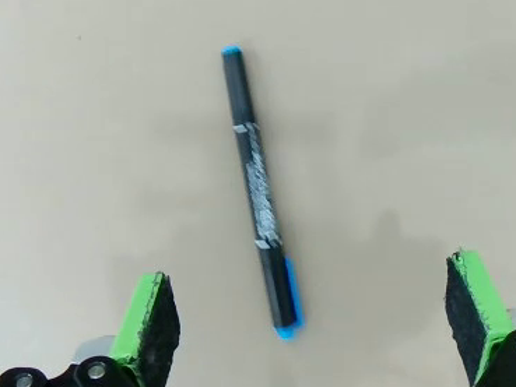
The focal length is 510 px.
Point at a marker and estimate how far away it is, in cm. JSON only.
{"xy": [280, 282], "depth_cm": 22.0}
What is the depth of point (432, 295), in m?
0.222
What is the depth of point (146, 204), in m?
0.234
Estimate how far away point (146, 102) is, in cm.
23.1
